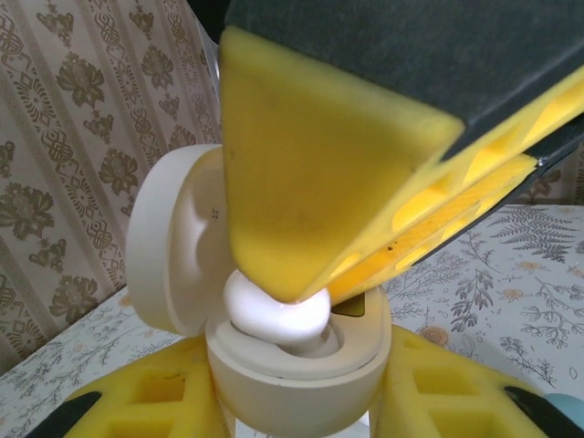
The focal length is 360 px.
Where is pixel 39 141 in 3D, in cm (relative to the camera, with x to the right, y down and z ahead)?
(-32.8, -10.0, 45.1)

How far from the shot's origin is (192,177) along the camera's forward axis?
66mm

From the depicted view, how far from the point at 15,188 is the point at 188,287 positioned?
19.01 inches

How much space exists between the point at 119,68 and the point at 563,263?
25.65 inches

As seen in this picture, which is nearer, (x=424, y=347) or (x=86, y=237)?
(x=424, y=347)

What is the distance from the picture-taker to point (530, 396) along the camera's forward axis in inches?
2.28

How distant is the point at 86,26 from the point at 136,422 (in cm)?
60.0

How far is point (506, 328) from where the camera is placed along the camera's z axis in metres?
0.327

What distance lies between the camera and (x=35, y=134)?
447mm

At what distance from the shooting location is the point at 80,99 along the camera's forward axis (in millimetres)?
493

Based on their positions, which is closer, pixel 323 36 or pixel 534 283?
pixel 323 36

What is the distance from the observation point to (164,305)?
0.199 feet

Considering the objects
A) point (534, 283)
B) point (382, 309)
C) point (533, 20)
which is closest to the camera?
point (533, 20)

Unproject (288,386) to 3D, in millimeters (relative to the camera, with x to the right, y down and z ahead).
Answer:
(-1, 27, 58)

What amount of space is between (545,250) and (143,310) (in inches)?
18.98

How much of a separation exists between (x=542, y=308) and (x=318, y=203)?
0.388 metres

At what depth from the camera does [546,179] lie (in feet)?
1.803

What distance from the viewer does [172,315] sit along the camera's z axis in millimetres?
63

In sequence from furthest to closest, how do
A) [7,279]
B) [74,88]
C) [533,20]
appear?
[74,88], [7,279], [533,20]

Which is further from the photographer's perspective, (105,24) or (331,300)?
(105,24)

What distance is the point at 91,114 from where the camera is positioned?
0.508 m

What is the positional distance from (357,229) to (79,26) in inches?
23.81

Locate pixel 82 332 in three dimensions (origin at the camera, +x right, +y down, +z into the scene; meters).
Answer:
(-0.274, 0.146, 0.454)
